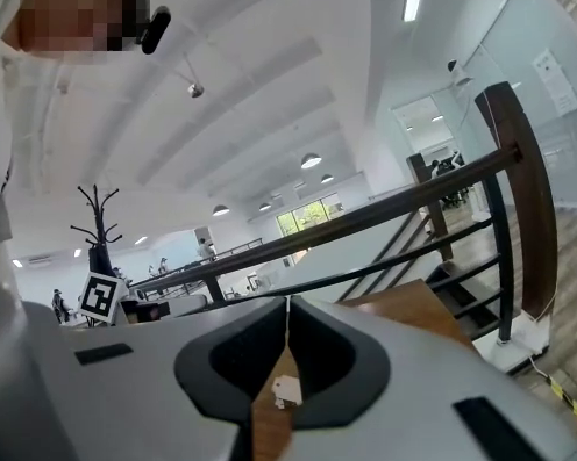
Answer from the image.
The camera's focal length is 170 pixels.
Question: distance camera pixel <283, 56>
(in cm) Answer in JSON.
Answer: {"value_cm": 210}

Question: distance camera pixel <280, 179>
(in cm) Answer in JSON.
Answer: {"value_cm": 621}

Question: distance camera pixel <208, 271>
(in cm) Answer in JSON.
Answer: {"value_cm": 90}

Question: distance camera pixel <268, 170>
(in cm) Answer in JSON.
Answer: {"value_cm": 582}

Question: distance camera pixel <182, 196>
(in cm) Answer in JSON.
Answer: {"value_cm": 522}

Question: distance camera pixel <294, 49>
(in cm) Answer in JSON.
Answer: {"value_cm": 201}

